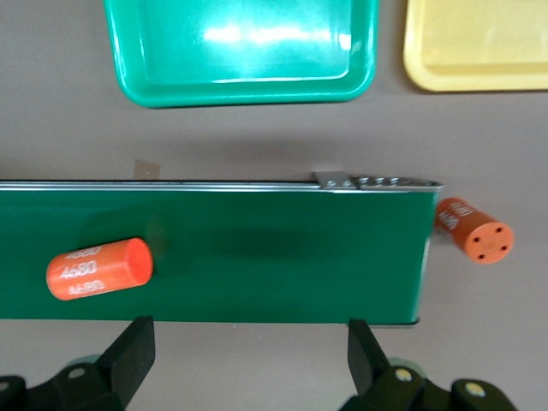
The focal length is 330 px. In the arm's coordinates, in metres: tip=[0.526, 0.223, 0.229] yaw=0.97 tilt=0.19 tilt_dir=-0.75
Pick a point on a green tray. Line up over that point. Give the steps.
Green tray: pixel (200, 51)
Where the gripper would land: (268, 218)
Offset right in the image ≈ -0.069 m
Offset up in the image ≈ 0.157 m
Image right, in the arm's axes = (cos(yaw), sin(yaw)) = (cos(0.97), sin(0.97)) = (0.565, 0.825)
Image up, in the arm's axes = (-sin(yaw), cos(yaw)) = (-0.825, 0.565)
Move = offset right × image right + offset up × image up = -0.069 × (0.565, 0.825) + 0.157 × (-0.825, 0.565) = (-0.169, 0.032) m
Goal = tip + move = (0.526, 0.223) + (-0.169, 0.032) = (0.357, 0.255) m
Distance to move = √((-0.169)² + 0.032²) = 0.172 m
Lined up to begin with (within 0.02 m)? 0.172 ≥ 0.02, so no
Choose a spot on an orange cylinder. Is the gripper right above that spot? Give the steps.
Orange cylinder: pixel (116, 265)
Where the gripper would land: (268, 218)
Offset right in the image ≈ -0.139 m
Offset up in the image ≈ -0.035 m
Image right, in the arm's axes = (cos(yaw), sin(yaw)) = (cos(0.97), sin(0.97)) = (0.565, 0.825)
Image up, in the arm's axes = (-sin(yaw), cos(yaw)) = (-0.825, 0.565)
Move = offset right × image right + offset up × image up = -0.139 × (0.565, 0.825) + (-0.035) × (-0.825, 0.565) = (-0.050, -0.134) m
Goal = tip + move = (0.526, 0.223) + (-0.050, -0.134) = (0.476, 0.089) m
Distance to move = √((-0.050)² + (-0.134)²) = 0.143 m
Lined up (within 0.02 m)? 0.143 ≥ 0.02, so no
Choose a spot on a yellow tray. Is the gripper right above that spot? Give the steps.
Yellow tray: pixel (465, 44)
Where the gripper would land: (268, 218)
Offset right in the image ≈ 0.197 m
Offset up in the image ≈ 0.163 m
Image right, in the arm's axes = (cos(yaw), sin(yaw)) = (cos(0.97), sin(0.97)) = (0.565, 0.825)
Image up, in the arm's axes = (-sin(yaw), cos(yaw)) = (-0.825, 0.565)
Move = offset right × image right + offset up × image up = 0.197 × (0.565, 0.825) + 0.163 × (-0.825, 0.565) = (-0.023, 0.255) m
Goal = tip + move = (0.526, 0.223) + (-0.023, 0.255) = (0.503, 0.478) m
Distance to move = √((-0.023)² + 0.255²) = 0.256 m
Lined up (within 0.02 m)? 0.256 ≥ 0.02, so no
